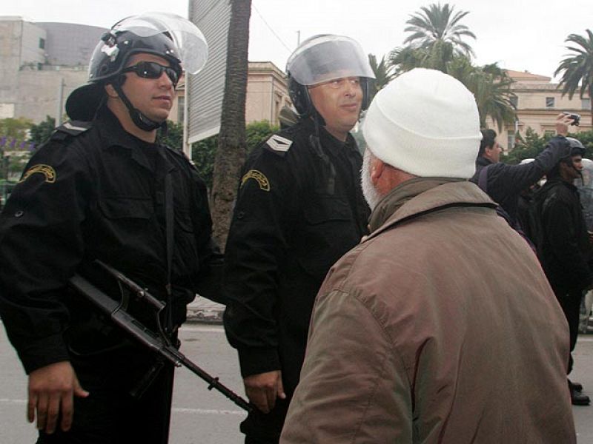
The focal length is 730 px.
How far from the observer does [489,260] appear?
1.43m

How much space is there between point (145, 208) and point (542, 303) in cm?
137

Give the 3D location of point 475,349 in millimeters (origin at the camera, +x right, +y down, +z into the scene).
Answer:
(322, 230, 1309)

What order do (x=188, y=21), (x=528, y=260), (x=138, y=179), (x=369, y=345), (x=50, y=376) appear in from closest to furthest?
(x=369, y=345) < (x=528, y=260) < (x=50, y=376) < (x=138, y=179) < (x=188, y=21)

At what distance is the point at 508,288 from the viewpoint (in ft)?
4.66

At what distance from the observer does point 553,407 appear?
1.44m

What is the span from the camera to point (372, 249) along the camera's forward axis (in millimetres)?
1371

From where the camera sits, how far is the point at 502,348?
1342 millimetres

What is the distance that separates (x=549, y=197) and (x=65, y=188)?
3.68m

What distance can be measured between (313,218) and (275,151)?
10.5 inches

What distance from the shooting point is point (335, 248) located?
2.46 meters

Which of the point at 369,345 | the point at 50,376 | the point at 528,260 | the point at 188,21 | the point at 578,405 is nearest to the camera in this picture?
the point at 369,345

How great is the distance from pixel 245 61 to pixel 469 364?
9.88 meters

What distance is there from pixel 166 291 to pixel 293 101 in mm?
912

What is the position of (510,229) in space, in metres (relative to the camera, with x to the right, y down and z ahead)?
(0.48, 0.02, 1.64)

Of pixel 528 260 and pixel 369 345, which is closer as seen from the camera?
pixel 369 345

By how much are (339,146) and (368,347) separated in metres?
1.52

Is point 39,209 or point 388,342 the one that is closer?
point 388,342

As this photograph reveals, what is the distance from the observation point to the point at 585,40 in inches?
1903

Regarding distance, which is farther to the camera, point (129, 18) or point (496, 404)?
point (129, 18)

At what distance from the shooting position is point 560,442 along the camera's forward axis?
1.48 m

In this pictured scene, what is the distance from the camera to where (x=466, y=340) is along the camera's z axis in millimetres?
1302

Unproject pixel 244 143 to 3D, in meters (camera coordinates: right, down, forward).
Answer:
(-0.77, -1.17, 10.85)
